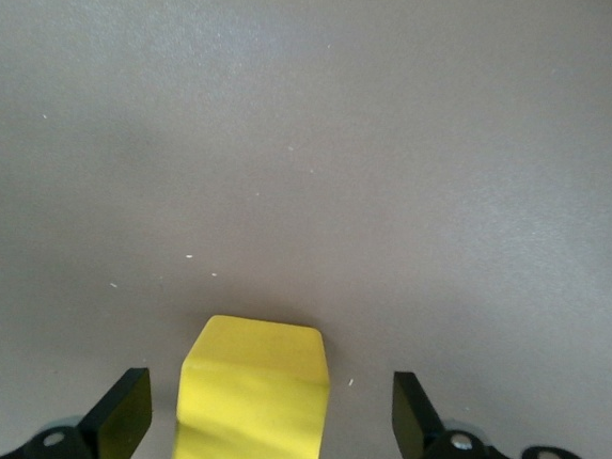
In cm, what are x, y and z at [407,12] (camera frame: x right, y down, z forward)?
(4.1, -8.8, 16.7)

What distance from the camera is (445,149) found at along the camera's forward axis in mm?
174

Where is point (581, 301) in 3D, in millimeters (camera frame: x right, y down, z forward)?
(123, 32, 184)

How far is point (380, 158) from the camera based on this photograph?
174 mm

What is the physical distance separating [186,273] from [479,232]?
127mm

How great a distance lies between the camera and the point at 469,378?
0.186 m

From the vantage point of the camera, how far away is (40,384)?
180 millimetres

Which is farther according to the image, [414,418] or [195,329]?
[195,329]

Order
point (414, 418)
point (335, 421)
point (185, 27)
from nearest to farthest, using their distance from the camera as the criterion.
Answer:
point (414, 418) → point (185, 27) → point (335, 421)

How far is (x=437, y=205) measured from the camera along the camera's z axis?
17.7 cm

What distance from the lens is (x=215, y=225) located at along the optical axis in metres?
0.174

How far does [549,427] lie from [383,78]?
17.6cm

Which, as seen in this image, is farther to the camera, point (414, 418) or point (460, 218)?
point (460, 218)

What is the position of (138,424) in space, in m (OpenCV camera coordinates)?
(-0.057, 0.066, 0.139)

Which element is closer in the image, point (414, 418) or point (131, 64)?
point (414, 418)

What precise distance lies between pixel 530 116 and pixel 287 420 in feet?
0.505

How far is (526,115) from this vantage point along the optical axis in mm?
174

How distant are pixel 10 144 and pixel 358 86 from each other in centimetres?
14.5

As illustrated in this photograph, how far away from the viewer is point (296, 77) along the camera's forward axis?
0.552 ft

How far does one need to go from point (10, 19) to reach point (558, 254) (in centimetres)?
24.8

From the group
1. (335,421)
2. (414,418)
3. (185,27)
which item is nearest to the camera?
(414,418)

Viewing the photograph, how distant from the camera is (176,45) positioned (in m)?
0.165

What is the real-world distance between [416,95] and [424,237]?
60 millimetres
